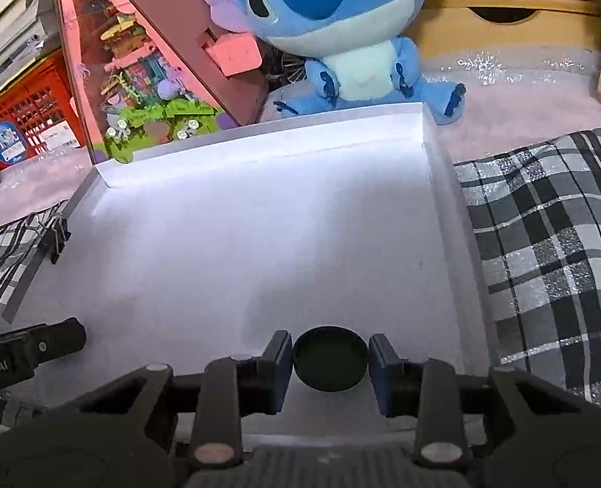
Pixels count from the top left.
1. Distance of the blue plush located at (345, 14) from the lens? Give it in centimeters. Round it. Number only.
24
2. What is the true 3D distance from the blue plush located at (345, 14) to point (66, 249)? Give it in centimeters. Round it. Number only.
29
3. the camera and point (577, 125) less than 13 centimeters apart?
No.
